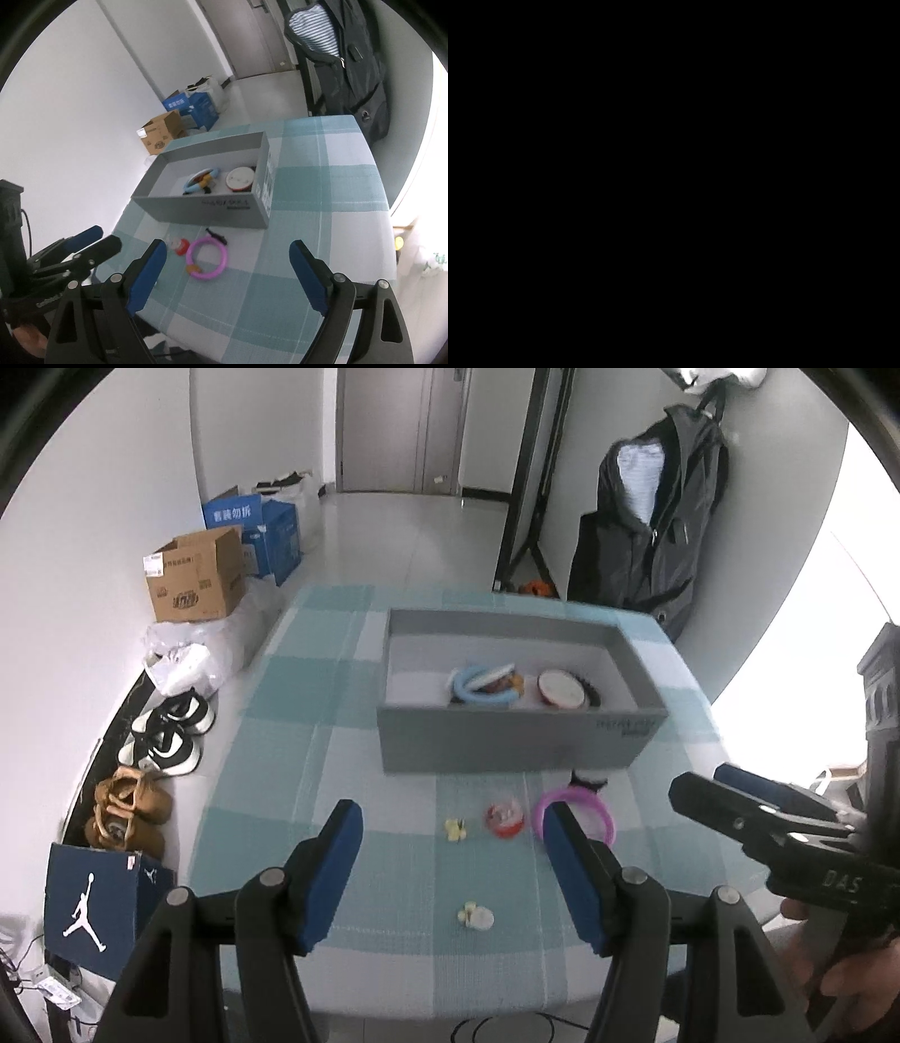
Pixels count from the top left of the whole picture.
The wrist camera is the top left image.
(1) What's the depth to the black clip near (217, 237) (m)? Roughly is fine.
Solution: Looks like 0.19 metres.
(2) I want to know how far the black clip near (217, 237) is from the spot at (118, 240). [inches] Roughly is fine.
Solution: About 4 inches, straight-line.
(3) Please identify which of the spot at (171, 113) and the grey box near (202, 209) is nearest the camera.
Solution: The grey box near (202, 209) is nearer the lens.
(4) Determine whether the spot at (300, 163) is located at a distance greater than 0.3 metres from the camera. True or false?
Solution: False
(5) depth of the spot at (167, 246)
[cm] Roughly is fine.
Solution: 22 centimetres from the camera.
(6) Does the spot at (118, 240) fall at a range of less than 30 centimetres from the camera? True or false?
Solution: True
